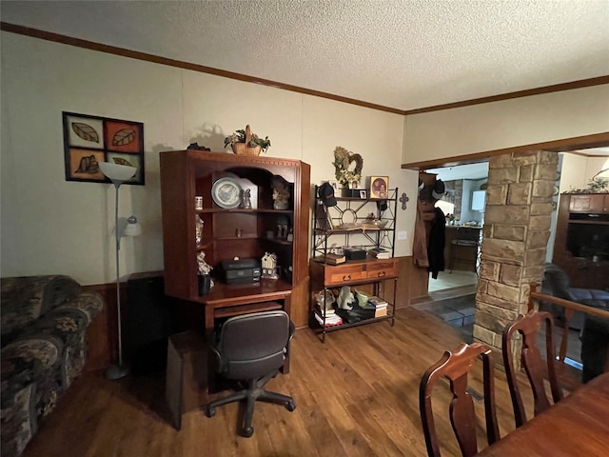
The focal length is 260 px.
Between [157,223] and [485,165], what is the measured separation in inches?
277

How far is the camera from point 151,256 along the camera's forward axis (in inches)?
92.1

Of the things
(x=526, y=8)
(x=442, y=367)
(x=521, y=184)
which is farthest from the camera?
(x=521, y=184)

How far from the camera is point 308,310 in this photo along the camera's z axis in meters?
3.06

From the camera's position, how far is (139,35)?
1.90m

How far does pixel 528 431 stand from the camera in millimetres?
887

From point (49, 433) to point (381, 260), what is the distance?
2943 mm

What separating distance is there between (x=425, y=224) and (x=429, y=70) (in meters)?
2.20

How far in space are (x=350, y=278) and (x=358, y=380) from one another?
96cm

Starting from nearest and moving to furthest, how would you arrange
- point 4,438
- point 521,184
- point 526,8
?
point 4,438 < point 526,8 < point 521,184

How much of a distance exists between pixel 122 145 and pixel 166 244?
98cm

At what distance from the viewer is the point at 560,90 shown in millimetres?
2082

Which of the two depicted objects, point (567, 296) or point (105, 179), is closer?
point (105, 179)

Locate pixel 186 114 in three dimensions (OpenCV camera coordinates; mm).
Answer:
(-1083, -1040, 2342)

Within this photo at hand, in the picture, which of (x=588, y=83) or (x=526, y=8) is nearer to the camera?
(x=526, y=8)

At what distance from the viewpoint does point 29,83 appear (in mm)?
1891

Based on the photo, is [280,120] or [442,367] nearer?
[442,367]

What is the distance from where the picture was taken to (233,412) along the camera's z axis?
71.7 inches

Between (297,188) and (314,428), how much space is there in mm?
1742

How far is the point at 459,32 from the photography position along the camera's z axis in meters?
1.69

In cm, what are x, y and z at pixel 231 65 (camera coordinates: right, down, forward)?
(-65, -146, 229)

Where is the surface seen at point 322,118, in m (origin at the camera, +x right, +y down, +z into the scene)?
(0.20, -1.24, 2.90)

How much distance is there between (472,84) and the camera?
2361mm
